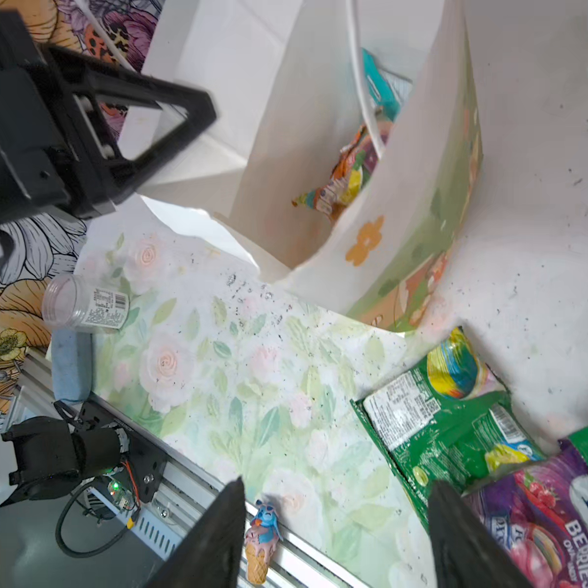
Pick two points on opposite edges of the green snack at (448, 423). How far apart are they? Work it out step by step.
Physical span: about 13.2 cm
Edge pixels: (388, 461), (506, 389)
Apparent span = sqrt((506 - 388)^2 + (461 - 389)^2) = 138 px
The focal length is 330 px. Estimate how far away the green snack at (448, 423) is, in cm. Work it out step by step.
Depth = focal length * physical span / apparent span = 330 * 13.2 / 138 = 31.6 cm
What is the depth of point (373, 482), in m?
0.366
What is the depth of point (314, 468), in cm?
39.4
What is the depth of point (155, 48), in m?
0.625
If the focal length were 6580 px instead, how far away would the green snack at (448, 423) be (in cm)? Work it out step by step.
Depth = focal length * physical span / apparent span = 6580 * 13.2 / 138 = 629.4 cm
